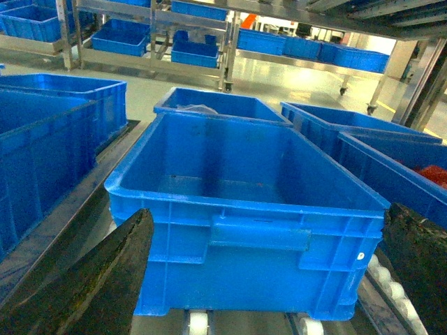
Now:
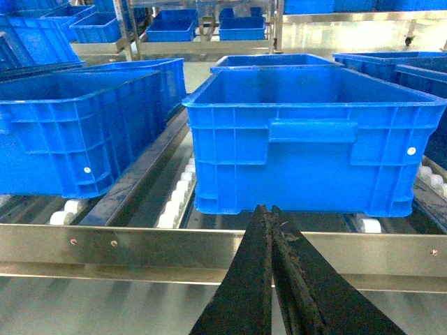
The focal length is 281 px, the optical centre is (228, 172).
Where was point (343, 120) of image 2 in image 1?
[295, 225]
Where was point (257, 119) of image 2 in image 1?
[198, 216]
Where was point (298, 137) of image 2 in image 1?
[245, 242]
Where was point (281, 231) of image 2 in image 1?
on the gripper
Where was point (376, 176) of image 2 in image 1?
[323, 280]
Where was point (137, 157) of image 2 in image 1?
[47, 212]
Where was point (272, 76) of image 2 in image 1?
[221, 126]
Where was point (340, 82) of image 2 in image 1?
[288, 141]
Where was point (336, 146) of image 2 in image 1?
[286, 250]
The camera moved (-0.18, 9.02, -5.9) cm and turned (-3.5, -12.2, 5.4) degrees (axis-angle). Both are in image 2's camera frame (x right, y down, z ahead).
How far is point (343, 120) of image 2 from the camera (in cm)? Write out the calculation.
Match in image 1: (295, 225)
Lens distortion: small
Corrected for the turn = (295, 225) rotated by (3.5, 12.2, -5.4) degrees = (366, 201)
Shift in y = 201 - 120 = 81 px
Pixels from centre = 201 - 172 = 29 px
Depth = (focal length * move down - pixels from centre * move ahead) / shift = (281 * 9.02 - 29 * (-5.9)) / 81 = (2534.62 - (-171.1)) / 81 = 2705.72 / 81 = 33.4 cm
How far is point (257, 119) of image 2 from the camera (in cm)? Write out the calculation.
Match in image 1: (198, 216)
Lens distortion: small
Corrected for the turn = (198, 216) rotated by (3.5, 12.2, -5.4) degrees = (261, 198)
Shift in y = 198 - 119 = 79 px
Pixels from centre = 198 - 172 = 26 px
Depth = (focal length * move down - pixels from centre * move ahead) / shift = (281 * 9.02 - 26 * (-5.9)) / 79 = (2534.62 - (-153.4)) / 79 = 2688.02 / 79 = 34.0 cm
